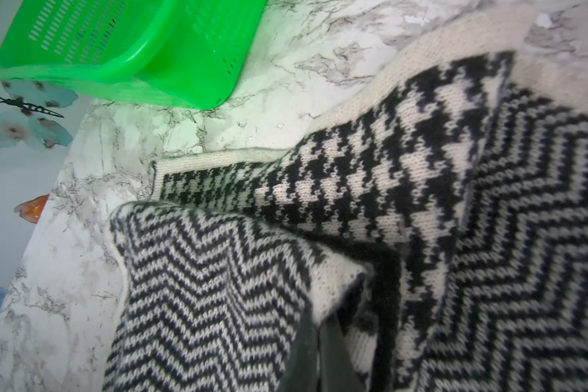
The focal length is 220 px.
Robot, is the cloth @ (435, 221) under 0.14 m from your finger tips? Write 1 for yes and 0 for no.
1
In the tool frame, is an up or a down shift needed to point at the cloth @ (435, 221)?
up
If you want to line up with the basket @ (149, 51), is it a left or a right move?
left
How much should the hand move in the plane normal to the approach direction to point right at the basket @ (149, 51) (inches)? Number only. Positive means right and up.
(-4.4, 4.0)
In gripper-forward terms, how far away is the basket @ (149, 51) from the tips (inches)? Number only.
4.4
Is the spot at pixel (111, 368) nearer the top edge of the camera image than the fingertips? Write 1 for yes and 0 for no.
0
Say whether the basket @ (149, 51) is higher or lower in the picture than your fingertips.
higher
